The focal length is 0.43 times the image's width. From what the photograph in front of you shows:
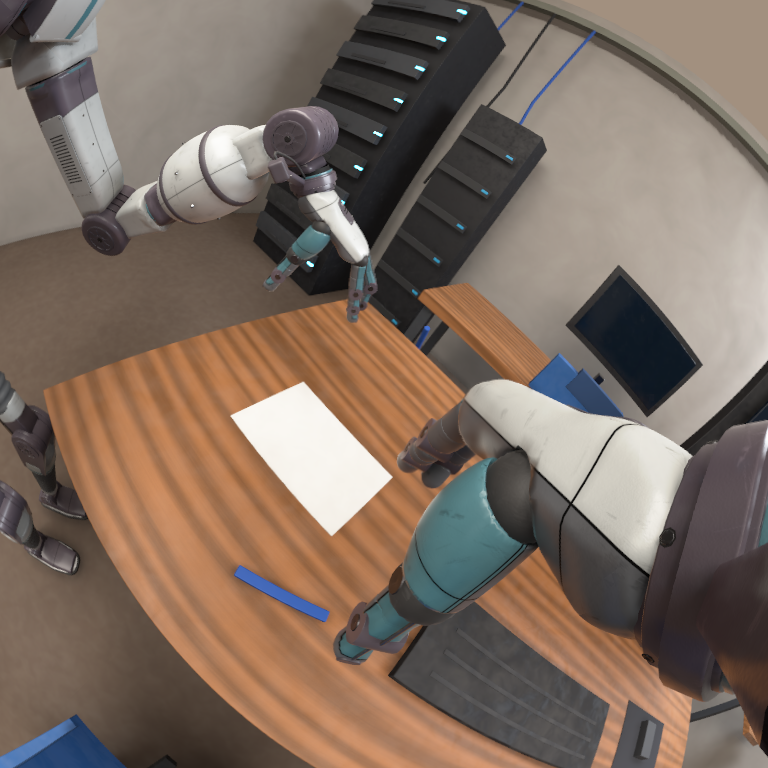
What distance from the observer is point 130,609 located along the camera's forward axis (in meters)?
0.636

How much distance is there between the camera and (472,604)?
469mm

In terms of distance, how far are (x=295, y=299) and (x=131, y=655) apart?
2.145m

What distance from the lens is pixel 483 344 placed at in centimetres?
128.0

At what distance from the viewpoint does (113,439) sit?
37.2cm

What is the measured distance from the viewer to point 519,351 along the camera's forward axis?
1460mm

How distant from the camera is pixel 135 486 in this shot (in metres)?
0.354

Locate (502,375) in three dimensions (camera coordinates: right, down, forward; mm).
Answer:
(480, -34, 1277)

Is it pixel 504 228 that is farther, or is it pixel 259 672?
pixel 504 228

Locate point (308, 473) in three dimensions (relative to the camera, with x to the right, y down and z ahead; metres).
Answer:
(-0.125, 0.148, 0.522)

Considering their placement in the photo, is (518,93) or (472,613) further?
(518,93)

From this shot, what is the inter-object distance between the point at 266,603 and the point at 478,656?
1.161 feet

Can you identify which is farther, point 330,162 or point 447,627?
point 330,162

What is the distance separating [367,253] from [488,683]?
71.0 cm

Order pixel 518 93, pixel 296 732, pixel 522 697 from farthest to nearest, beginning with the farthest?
pixel 518 93 → pixel 522 697 → pixel 296 732

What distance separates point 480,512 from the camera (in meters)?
0.087

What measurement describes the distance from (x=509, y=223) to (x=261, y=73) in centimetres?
222.8

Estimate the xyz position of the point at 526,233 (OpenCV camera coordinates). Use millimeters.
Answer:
(933, -986, 1866)

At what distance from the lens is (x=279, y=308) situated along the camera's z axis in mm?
2002

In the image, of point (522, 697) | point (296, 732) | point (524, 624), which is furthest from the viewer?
point (524, 624)

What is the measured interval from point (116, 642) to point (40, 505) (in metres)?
0.529

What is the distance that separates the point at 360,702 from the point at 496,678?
244mm

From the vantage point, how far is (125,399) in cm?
42.2
